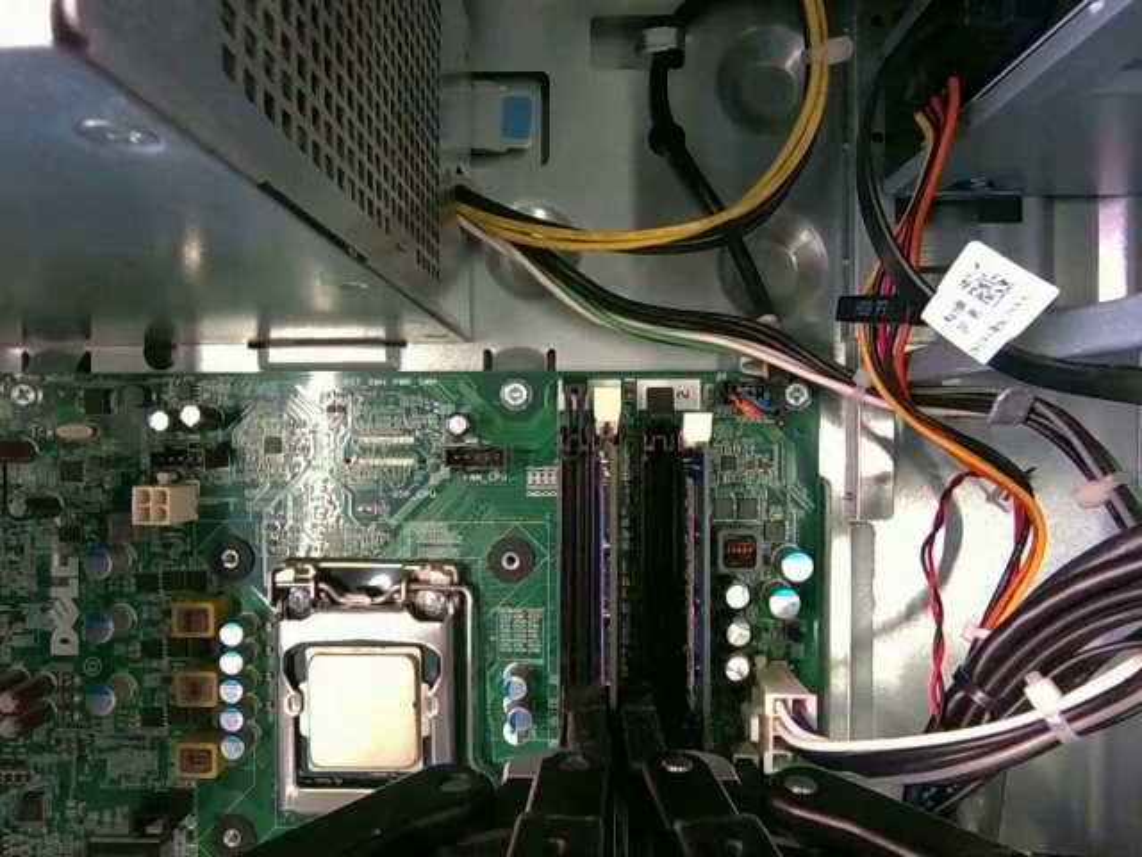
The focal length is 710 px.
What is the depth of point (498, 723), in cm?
18.4
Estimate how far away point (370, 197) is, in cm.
10.7
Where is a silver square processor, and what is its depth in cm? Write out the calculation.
Location: (363, 688)
Opposite edges: (361, 647), (361, 772)
Size in the image = 772 - 647 = 125 px
True size ≈ 3.2 cm
Depth = focal length * true size / size in the image = 710 * 3.2 / 125 = 18.2 cm
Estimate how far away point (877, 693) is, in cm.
19.3
